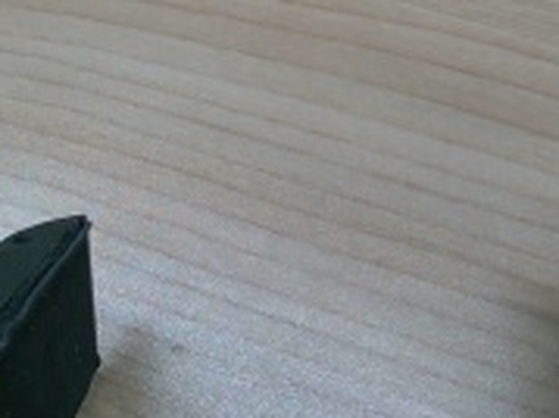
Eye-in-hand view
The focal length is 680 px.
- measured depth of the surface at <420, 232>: 116 mm
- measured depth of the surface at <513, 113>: 127 mm
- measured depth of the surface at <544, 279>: 111 mm
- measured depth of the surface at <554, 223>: 115 mm
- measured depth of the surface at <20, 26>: 144 mm
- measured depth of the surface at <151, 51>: 138 mm
